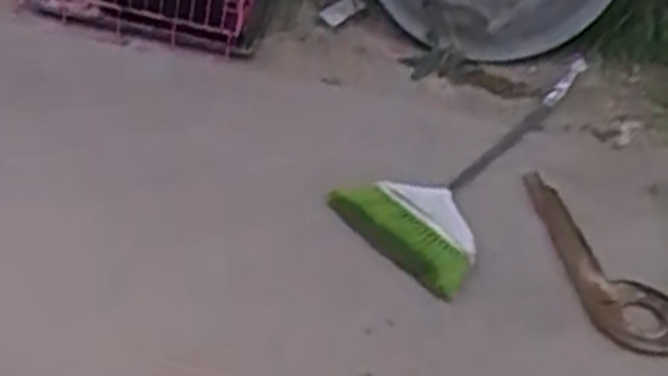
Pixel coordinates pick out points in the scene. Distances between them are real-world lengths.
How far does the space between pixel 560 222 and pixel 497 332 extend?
234 millimetres

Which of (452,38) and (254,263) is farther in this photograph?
(452,38)

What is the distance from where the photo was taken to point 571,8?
6.053 feet

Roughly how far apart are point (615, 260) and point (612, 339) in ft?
0.45

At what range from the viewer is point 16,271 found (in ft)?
4.39

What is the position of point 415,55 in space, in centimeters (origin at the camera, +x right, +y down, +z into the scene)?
(13.8, -23.1, 175.5)

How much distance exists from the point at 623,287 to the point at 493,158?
0.29m

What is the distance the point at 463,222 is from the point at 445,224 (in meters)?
0.04

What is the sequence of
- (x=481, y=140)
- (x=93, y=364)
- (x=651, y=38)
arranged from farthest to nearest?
(x=651, y=38)
(x=481, y=140)
(x=93, y=364)

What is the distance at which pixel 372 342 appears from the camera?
1413 millimetres

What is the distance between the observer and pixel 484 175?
5.386 feet

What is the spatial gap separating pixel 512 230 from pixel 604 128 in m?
0.32

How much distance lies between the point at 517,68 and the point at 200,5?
0.60 m

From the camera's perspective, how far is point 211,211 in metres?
1.46

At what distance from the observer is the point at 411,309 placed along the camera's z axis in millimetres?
1449

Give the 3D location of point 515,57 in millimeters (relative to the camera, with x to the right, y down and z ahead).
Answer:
(319, -232, 1818)

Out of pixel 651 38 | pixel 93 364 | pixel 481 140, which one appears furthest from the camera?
pixel 651 38

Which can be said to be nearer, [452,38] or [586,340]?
[586,340]

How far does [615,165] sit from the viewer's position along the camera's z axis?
173.4 cm

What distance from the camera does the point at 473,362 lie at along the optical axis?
142.1cm

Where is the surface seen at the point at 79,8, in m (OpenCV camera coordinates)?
(-0.462, -0.328, 1.738)

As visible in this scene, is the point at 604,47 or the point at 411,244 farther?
the point at 604,47

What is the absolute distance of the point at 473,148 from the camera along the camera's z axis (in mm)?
1778
